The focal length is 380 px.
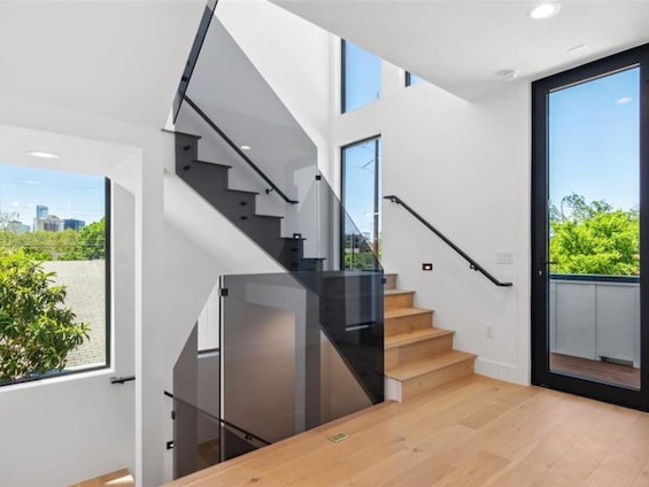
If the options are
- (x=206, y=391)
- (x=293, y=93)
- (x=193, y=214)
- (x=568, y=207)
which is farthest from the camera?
(x=293, y=93)

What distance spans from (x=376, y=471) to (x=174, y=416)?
1.71 metres

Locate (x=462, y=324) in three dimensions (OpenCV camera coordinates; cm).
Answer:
(146, 86, 404)

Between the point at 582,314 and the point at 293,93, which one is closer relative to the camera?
the point at 582,314

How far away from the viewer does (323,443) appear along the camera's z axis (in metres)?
2.52

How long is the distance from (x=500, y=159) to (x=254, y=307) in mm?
2783

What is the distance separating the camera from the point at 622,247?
309 centimetres

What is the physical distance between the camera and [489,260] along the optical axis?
12.6ft

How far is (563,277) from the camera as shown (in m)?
3.40

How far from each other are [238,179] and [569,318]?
3.25m

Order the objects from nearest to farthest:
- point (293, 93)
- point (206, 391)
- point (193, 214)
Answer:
1. point (206, 391)
2. point (193, 214)
3. point (293, 93)

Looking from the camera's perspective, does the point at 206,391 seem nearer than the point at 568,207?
Yes

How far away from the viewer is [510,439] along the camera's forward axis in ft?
8.15

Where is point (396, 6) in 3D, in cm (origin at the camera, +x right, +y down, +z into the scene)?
(47, -153, 247)

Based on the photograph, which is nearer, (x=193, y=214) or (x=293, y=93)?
(x=193, y=214)

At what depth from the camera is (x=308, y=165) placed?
3892 millimetres

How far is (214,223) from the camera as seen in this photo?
159 inches

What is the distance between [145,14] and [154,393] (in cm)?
267

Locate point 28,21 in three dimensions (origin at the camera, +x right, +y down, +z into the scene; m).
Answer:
(-1.63, -1.22, 2.12)

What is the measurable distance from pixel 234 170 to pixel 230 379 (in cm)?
189

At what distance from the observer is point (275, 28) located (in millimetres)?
5947

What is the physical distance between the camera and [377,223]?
5.46m

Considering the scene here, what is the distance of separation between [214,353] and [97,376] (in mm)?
2429
